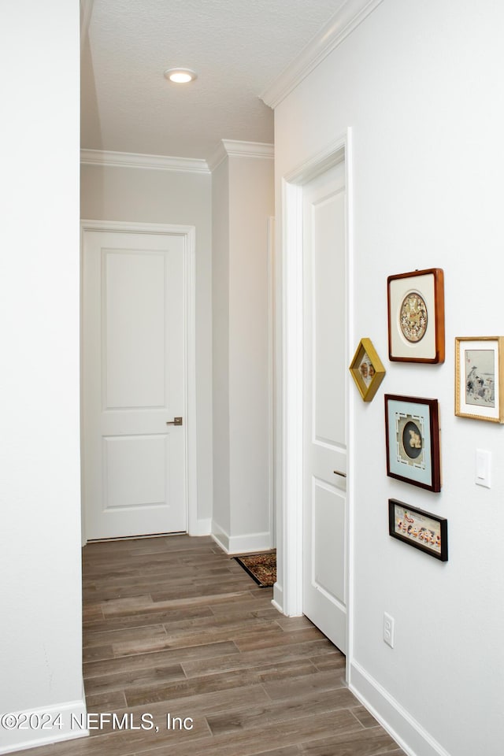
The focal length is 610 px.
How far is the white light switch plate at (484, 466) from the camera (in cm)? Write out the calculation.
Opposite edges: (482, 449), (482, 487)
Physical size ≈ 10.5 cm
Size in pixels = 487 - 449 = 38 px
Depth = focal length * physical size / size in pixels = 610 * 10.5 / 38 = 168.6 cm
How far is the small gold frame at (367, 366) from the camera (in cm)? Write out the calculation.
Opposite edges: (363, 338), (369, 402)
Physical size ≈ 24.7 cm
Size in pixels = sqrt((369 - 363)^2 + (402 - 338)^2) = 64 px
Depth = focal length * physical size / size in pixels = 610 * 24.7 / 64 = 235.4 cm
